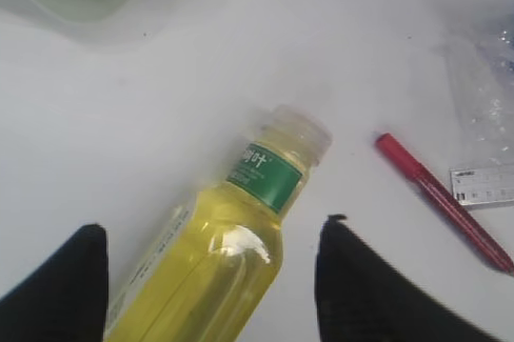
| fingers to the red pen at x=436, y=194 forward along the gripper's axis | 20.7 cm |
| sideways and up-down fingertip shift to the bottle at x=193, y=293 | 0.9 cm left, 11.0 cm down |
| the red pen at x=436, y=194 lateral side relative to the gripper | right |
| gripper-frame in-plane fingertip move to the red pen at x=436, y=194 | 15.1 cm right, 9.5 cm down |
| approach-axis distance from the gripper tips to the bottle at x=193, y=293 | 12.4 cm |
